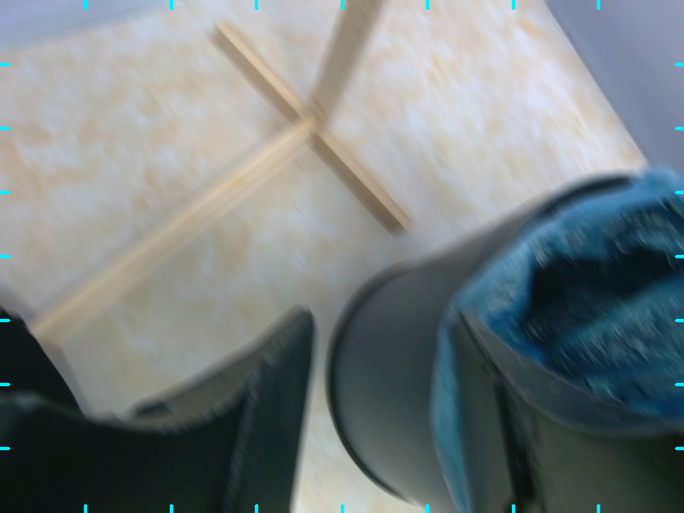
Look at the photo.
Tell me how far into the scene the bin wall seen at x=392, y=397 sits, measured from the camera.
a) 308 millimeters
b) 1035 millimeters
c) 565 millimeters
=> a
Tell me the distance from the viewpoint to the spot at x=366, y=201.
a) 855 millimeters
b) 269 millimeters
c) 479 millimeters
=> c
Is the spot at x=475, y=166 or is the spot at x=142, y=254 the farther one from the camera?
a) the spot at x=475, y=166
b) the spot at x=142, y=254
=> a
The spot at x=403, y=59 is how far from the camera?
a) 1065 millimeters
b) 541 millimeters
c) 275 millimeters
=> b
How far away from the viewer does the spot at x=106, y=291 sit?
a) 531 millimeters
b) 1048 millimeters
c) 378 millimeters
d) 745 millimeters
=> c
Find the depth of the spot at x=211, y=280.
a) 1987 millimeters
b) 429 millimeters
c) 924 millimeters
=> b
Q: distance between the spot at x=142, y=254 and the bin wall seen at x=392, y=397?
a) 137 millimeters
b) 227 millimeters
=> b
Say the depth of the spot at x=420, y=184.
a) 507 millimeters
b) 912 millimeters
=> a
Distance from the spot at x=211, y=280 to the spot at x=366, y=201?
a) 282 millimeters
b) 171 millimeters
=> b
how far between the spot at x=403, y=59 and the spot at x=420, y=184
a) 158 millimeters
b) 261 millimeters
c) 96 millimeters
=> a
